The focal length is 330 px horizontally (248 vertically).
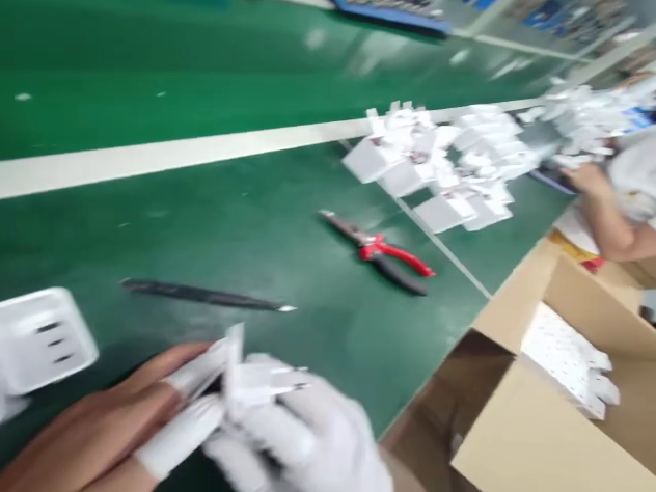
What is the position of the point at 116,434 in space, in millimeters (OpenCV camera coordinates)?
(-94, 110, 164)

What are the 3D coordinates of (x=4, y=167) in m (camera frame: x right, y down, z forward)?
(-0.250, -0.081, 0.254)

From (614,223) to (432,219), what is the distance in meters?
0.59

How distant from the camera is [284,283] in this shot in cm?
30.8

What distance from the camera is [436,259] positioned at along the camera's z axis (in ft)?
1.37

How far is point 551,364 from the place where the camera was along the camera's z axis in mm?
840

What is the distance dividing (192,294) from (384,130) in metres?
0.31

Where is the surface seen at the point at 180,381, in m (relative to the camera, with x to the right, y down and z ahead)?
(-0.080, 0.097, 0.194)

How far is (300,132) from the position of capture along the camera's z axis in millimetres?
403

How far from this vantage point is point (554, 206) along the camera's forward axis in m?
0.66

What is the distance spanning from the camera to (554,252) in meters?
0.73

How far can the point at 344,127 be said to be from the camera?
450 millimetres

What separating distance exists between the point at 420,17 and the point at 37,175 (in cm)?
111.6

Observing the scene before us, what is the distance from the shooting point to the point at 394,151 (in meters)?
0.41

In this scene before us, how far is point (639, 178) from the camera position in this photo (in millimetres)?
720
